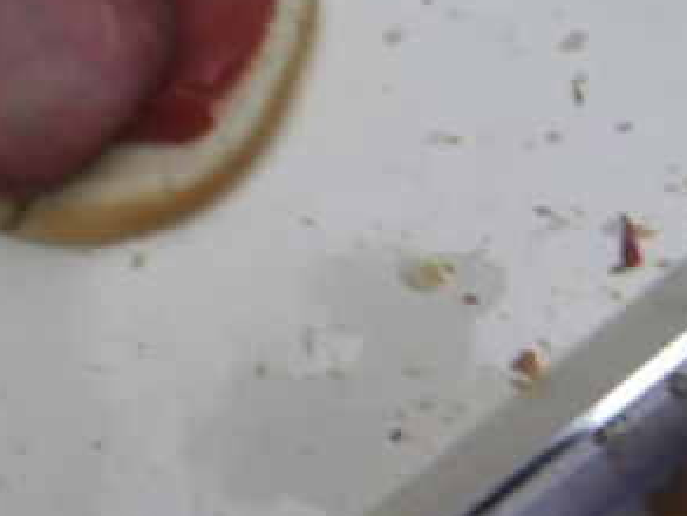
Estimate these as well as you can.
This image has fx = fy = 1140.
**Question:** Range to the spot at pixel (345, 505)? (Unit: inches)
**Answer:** 9.1

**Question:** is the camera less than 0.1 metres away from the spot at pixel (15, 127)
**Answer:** nope

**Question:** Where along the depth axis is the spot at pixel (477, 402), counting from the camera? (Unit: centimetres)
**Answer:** 23.0

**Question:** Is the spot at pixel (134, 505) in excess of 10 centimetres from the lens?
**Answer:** yep

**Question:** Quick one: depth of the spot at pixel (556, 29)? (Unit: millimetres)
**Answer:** 231

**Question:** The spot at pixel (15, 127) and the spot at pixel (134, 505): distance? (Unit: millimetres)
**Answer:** 83

